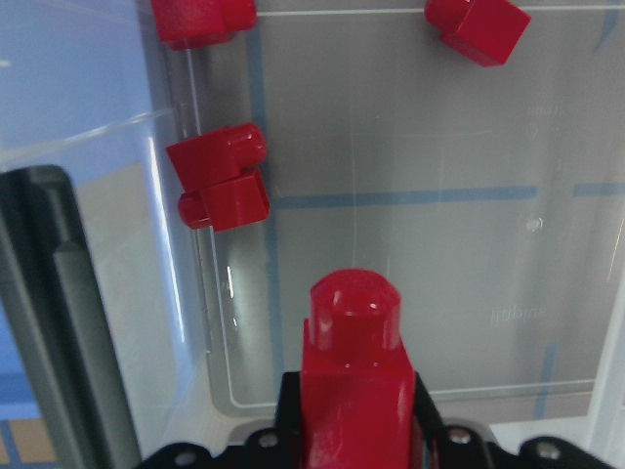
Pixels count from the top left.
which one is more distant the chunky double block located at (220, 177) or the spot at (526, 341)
The spot at (526, 341).
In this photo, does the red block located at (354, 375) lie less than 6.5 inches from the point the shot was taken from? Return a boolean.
True
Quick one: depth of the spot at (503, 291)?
15.3 inches.
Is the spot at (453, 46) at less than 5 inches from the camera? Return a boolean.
False
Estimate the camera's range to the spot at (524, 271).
15.1 inches.
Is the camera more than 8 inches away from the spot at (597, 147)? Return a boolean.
True
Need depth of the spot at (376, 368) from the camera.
5.2 inches.
